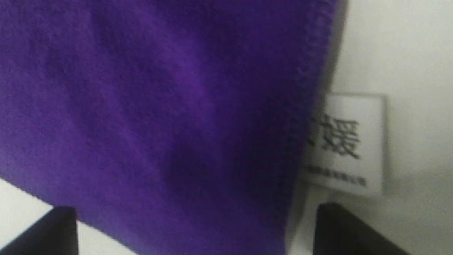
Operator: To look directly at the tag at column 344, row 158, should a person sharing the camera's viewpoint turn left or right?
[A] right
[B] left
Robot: [A]
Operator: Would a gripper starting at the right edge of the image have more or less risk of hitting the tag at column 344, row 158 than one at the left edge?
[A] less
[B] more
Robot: [B]
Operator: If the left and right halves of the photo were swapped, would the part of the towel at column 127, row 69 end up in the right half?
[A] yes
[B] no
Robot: [A]
